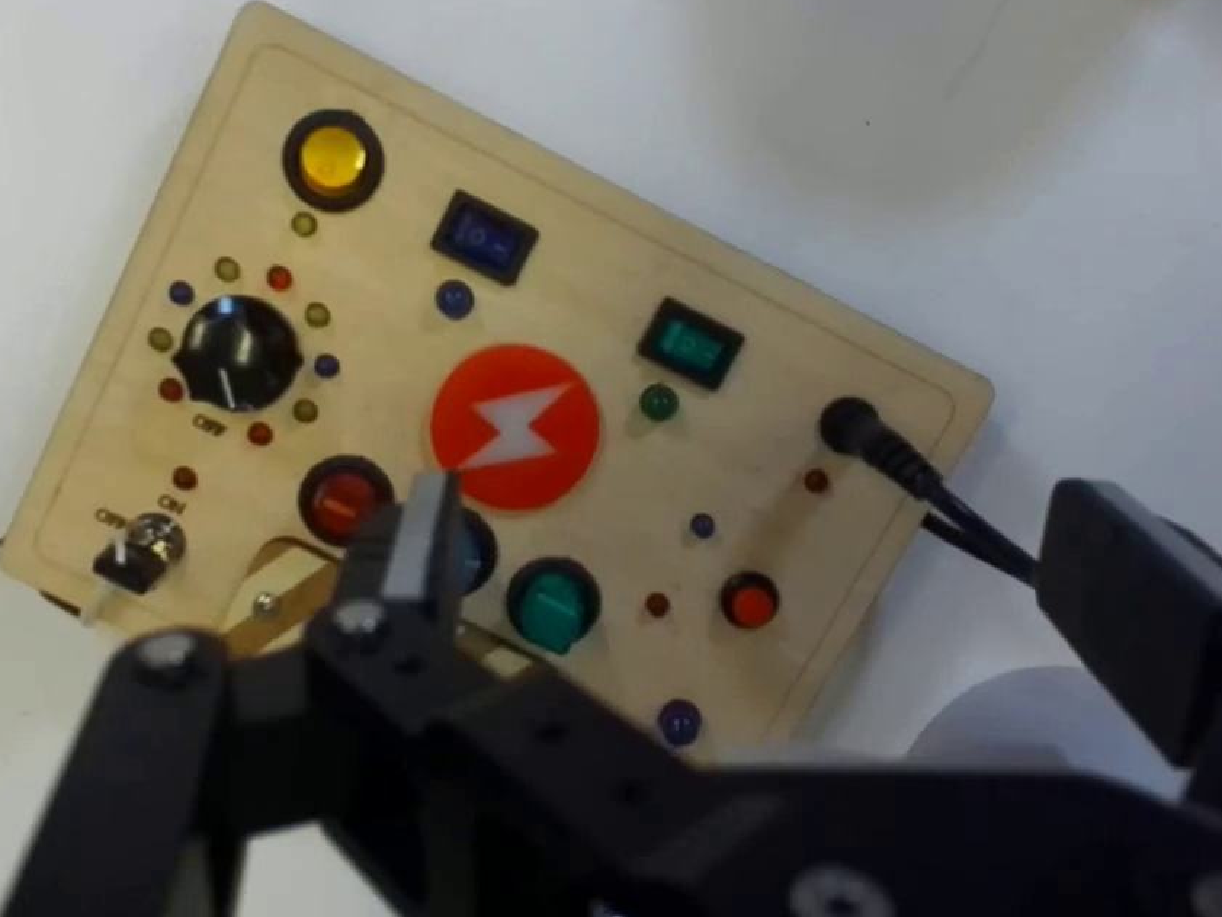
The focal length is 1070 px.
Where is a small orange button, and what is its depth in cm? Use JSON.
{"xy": [751, 603], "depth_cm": 25.0}
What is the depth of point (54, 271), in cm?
27.3
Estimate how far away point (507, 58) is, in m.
0.262
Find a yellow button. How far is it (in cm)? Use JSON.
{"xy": [334, 160], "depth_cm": 23.8}
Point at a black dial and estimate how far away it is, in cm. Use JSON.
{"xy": [239, 353], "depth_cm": 24.0}
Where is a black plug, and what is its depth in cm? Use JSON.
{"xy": [852, 429], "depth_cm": 24.0}
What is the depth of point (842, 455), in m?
0.249
